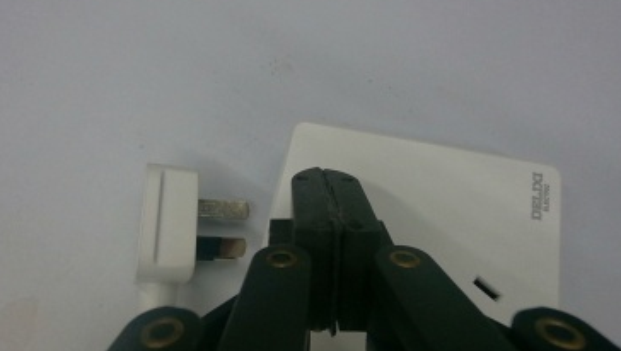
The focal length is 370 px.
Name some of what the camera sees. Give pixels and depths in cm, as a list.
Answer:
- white power strip [439,205]: 11.4 cm

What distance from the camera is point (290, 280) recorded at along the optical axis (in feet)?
0.215

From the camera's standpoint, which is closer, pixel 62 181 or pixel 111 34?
pixel 62 181

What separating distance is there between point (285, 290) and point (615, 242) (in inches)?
5.12

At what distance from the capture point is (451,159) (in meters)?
0.119

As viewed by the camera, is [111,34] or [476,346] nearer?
[476,346]

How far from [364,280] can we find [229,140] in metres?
0.093

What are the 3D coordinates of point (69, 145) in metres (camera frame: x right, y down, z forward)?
(-0.103, -0.013, 0.152)

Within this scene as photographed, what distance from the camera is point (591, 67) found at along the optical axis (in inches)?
6.06

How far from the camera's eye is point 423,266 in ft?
0.228

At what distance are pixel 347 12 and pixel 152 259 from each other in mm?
132

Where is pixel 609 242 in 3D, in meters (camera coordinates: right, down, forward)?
(0.103, 0.023, 0.133)

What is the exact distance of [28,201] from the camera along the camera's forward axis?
145mm

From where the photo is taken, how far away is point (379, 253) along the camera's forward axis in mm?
73

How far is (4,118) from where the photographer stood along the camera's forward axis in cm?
15.8

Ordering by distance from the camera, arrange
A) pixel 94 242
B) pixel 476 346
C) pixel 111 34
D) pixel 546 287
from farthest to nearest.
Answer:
1. pixel 111 34
2. pixel 94 242
3. pixel 546 287
4. pixel 476 346

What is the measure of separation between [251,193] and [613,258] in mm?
129

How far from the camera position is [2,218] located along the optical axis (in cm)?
14.3
